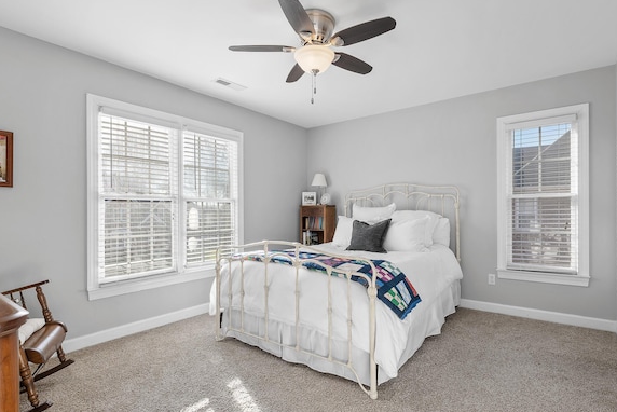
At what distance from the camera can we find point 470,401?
2.08m

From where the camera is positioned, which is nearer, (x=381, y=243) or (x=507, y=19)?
(x=507, y=19)

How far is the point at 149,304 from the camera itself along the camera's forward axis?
11.7 feet

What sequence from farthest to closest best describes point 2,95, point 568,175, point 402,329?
point 568,175, point 2,95, point 402,329

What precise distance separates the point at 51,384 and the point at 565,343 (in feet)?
13.6

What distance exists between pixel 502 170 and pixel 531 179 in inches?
12.2

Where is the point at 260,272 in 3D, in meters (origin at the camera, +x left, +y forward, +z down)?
(0.40, 2.85, 0.56)

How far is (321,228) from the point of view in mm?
5107

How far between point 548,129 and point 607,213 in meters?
1.03

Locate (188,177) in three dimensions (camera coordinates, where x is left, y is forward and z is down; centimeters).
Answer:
(139, 395, -33)

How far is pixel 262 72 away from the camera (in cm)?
344

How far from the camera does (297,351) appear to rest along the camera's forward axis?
2564 mm

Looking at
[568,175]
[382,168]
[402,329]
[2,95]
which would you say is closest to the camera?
[402,329]

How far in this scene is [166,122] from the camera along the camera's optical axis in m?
3.72

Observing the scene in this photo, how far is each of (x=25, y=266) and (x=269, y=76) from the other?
2.71 metres

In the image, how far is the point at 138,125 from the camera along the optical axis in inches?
138

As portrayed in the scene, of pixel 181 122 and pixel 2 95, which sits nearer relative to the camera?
pixel 2 95

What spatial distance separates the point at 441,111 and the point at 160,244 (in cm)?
372

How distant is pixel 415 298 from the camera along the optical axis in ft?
8.14

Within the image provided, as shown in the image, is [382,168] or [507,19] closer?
[507,19]

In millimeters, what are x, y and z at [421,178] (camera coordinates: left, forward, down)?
(-1500, 4407, -364)

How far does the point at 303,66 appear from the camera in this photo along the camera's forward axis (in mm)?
2460

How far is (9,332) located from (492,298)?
4.25m
